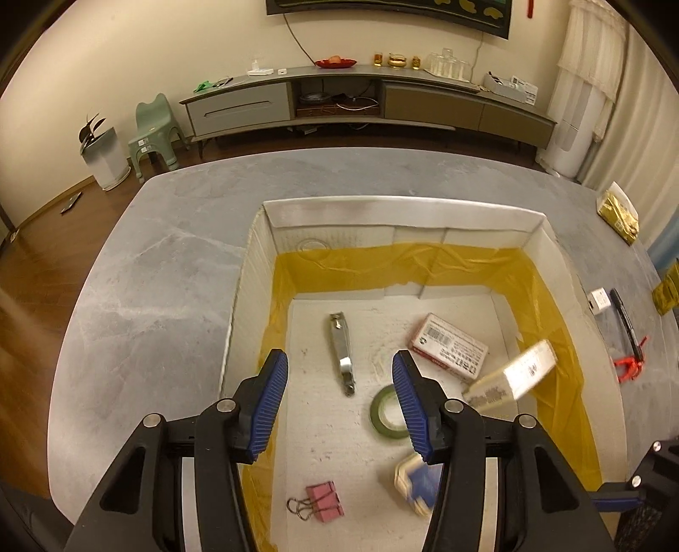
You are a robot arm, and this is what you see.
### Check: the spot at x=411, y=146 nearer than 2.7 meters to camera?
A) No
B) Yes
B

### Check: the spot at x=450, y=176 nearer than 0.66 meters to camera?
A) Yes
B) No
A

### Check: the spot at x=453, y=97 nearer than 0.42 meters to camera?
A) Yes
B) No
B

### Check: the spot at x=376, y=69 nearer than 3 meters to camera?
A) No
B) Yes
B

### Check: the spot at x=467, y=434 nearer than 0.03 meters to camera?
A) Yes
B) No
B

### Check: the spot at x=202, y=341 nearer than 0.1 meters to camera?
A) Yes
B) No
B

